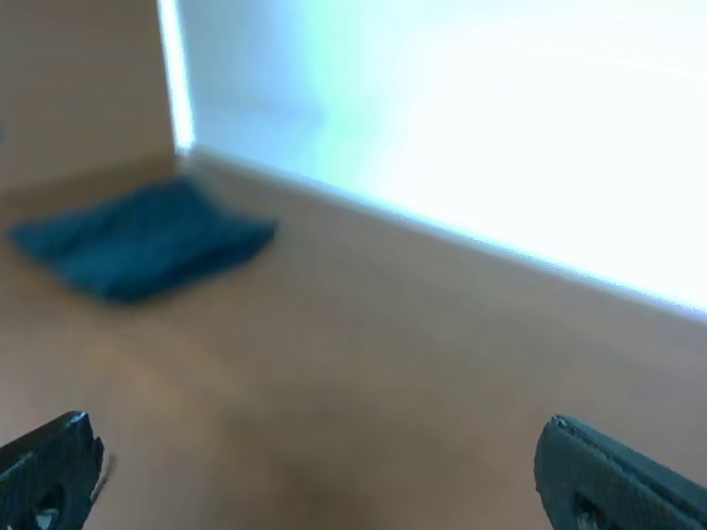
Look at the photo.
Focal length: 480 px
> Tell me which of pixel (143, 72) and pixel (25, 255) sits nearer to the lens. Tell me briefly.
Closer: pixel (25, 255)
> How far does the camera sit from pixel (81, 368)? Answer in a sentence.
It's roughly 41.9 centimeters from the lens.
> Of pixel (332, 106) and pixel (528, 136), which one is farther from the camera? Answer in a sentence.
That's pixel (332, 106).
